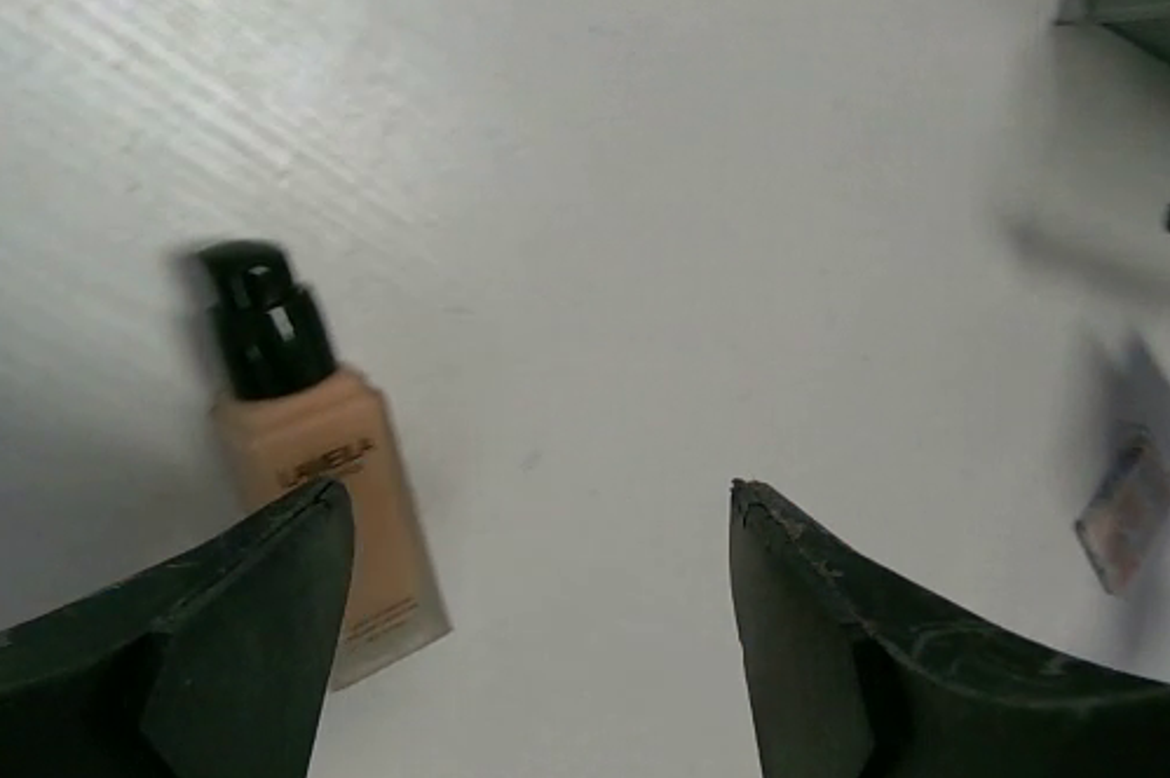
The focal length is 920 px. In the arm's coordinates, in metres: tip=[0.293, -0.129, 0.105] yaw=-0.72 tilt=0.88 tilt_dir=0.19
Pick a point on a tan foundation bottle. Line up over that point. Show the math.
Tan foundation bottle: at (298, 413)
Going straight down, the gripper lands at: (385, 427)
Gap right in the image ≈ -0.017 m
Gap up in the image ≈ 0.005 m
Image right, in the arm's axes = (cos(yaw), sin(yaw)) = (cos(-0.72), sin(-0.72)) = (0.752, -0.659)
Image up, in the arm's axes = (-sin(yaw), cos(yaw)) = (0.659, 0.752)
Move = gap right × image right + gap up × image up = -0.017 × (0.752, -0.659) + 0.005 × (0.659, 0.752) = (-0.009, 0.015) m
New position = tip + move = (0.293, -0.129) + (-0.009, 0.015) = (0.284, -0.114) m
Distance to move = √((-0.009)² + 0.015²) = 0.017 m
Lined up before moving (within 0.02 m)? 0.017 < 0.02, so yes
